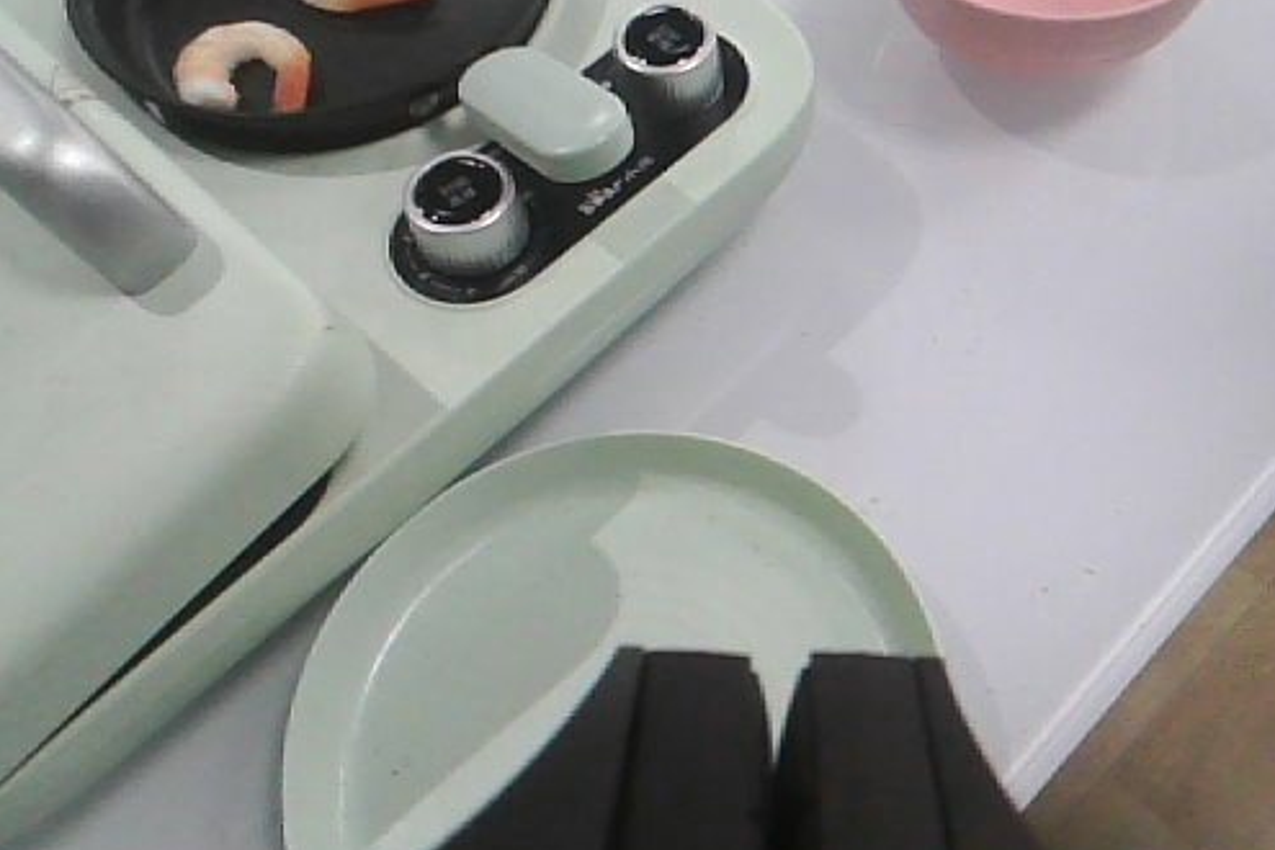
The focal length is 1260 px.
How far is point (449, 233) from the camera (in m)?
0.36
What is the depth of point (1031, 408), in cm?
41.9
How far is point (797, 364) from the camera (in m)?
0.43
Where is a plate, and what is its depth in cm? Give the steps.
Position in the image: (570, 552)
Opposite edges: (286, 743), (849, 507)
Size in pixels = √((849 − 286)² + (743 − 507)²) = 610 px
Actual size ≈ 17.3 cm
Depth = focal length × actual size / size in pixels = 1260 × 17.3 / 610 = 35.7 cm
